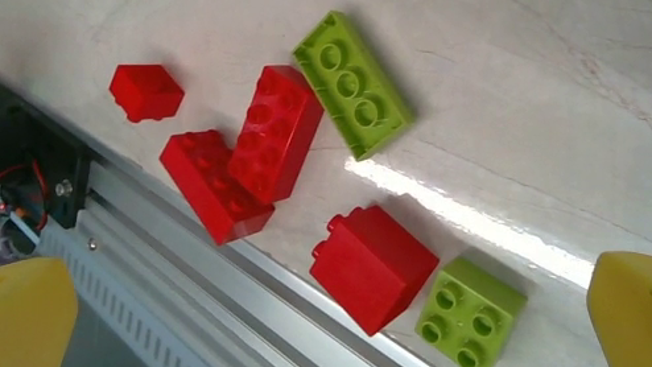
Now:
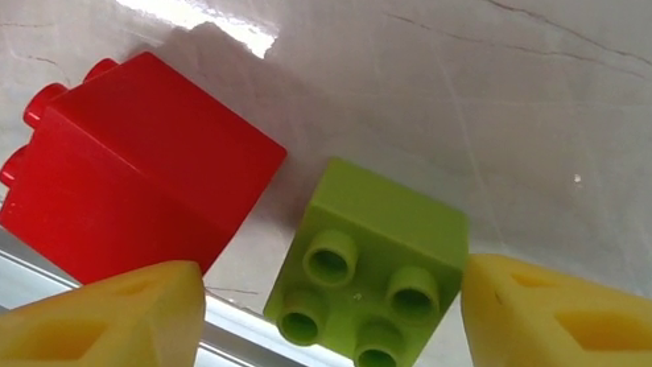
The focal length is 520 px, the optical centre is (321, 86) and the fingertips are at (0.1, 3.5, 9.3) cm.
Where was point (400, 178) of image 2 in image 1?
[485, 270]
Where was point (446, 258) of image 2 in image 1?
[504, 310]
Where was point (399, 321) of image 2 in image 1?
[479, 340]
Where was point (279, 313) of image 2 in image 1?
[421, 324]
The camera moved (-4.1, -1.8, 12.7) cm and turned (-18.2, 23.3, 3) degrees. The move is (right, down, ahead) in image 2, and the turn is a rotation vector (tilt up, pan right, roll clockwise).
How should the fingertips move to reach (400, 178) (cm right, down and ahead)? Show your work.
Same point in image 1: (485, 270)
Lens distortion: small
Corrected for the turn = (485, 270) rotated by (18.2, -23.3, -3) degrees = (268, 89)
Parallax in x = 268 - 400 = -132 px
Pixels from centre = 268 - 321 = -53 px
Depth = (focal length * move right - pixels from centre * move ahead) / parallax = (520 * (-4.1) - (-53) * 12.7) / (-132) = (-2132 - (-673.1)) / (-132) = -1458.9 / (-132) = 11.1 cm
Right of the camera = (x - centre x) * depth / focal length = (400 - 321) * 11.1 / 520 = 1.7 cm
Down from the camera = (y - centre y) * depth / focal length = (178 - 86) * 11.1 / 520 = 2.0 cm
From the fingertips = (right, down, depth) - fingertips = (1.7, 2.0, 11.1) - (0.1, 3.5, 9.3) = (1.6, -1.5, 1.8) cm
Would closing now pinch that exact spot? no
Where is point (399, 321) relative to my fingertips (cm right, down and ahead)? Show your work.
Same point in image 1: (479, 340)
Lens distortion: small
Corrected for the turn = (479, 340) rotated by (18.2, -23.3, -3) degrees = (264, 148)
Parallax in y = 148 - 321 = -173 px
Pixels from centre = 148 - 86 = 62 px
Depth = (focal length * move down - pixels from centre * move ahead) / parallax = (520 * (-1.8) - 62 * 12.7) / (-173) = (-936 - 787.4) / (-173) = -1723.4 / (-173) = 10.0 cm
Right of the camera = (x - centre x) * depth / focal length = (399 - 321) * 10.0 / 520 = 1.5 cm
Down from the camera = (y - centre y) * depth / focal length = (321 - 86) * 10.0 / 520 = 4.5 cm
From the fingertips = (right, down, depth) - fingertips = (1.5, 4.5, 10.0) - (0.1, 3.5, 9.3) = (1.4, 1.0, 0.7) cm
Would closing now pinch that exact spot? maybe
